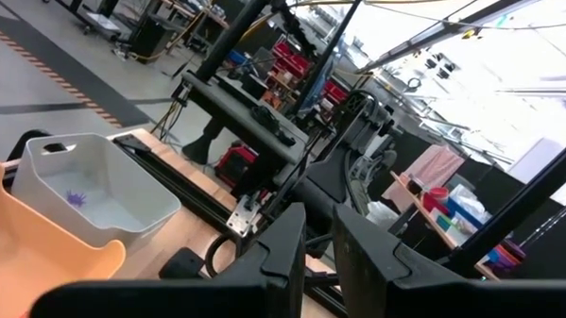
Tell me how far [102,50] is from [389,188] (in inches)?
152.60

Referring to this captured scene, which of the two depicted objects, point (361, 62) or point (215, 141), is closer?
point (215, 141)

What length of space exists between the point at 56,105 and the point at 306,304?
2.37m

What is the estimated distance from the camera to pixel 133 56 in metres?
4.10

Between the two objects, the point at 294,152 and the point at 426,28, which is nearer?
the point at 294,152

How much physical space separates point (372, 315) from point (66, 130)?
2458 millimetres

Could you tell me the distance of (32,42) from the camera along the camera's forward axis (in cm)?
272.1

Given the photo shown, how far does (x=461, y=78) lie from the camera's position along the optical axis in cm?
428.2

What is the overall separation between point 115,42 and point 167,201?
417.0cm

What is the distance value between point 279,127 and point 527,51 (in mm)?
4171

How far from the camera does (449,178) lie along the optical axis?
3.34 m

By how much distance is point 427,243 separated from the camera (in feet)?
9.51

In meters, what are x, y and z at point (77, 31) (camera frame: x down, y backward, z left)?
(-1.471, -3.590, 2.365)

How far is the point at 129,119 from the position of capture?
2.70 metres

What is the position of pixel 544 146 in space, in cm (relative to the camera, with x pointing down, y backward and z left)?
(-14.4, -347.6, -307.8)

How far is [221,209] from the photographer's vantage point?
0.71 meters

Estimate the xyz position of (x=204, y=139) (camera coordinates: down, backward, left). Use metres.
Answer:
(-0.180, -2.838, 0.718)

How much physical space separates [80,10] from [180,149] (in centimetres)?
253.3

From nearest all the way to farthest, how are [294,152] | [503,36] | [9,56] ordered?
[294,152]
[9,56]
[503,36]

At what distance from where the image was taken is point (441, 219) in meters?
2.27

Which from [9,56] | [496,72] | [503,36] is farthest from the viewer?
[496,72]

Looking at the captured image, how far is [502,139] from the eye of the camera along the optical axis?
13.039 feet
